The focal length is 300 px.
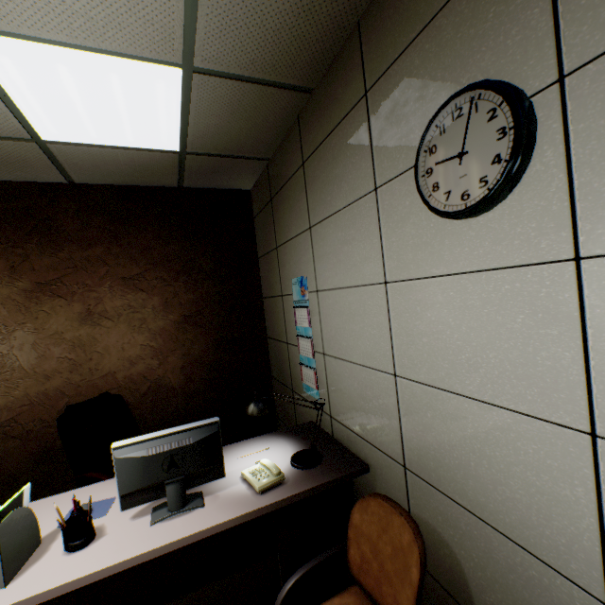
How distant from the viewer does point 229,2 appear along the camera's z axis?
1.38 m

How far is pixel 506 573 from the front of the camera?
113cm

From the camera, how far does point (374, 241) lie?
1619 millimetres

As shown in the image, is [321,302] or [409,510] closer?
[409,510]

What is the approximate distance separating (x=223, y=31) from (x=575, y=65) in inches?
60.0

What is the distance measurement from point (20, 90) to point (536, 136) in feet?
8.48

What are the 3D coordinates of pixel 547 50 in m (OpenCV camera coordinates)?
(0.68, -0.70, 0.84)

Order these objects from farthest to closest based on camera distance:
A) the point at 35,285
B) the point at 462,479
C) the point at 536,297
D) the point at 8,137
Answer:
the point at 35,285
the point at 8,137
the point at 462,479
the point at 536,297

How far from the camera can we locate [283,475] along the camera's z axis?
5.63 ft

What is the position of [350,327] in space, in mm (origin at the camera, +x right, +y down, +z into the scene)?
(307, 161, 1942)

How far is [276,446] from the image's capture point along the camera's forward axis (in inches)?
85.4

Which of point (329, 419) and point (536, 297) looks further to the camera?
point (329, 419)

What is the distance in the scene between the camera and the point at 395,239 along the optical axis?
4.83 feet

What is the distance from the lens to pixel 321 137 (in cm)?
201

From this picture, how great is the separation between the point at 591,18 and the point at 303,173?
68.2 inches

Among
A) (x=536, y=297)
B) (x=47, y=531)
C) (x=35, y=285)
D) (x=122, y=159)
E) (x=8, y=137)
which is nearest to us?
(x=536, y=297)

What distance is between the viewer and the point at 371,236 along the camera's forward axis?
5.37 ft

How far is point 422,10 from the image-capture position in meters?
1.19

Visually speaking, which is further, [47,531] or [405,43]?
[47,531]

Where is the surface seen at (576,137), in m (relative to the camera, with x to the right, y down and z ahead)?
(0.73, -0.44, 0.80)

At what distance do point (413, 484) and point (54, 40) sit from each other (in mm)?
2828

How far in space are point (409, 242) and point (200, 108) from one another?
1744 mm

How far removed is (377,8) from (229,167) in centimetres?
196
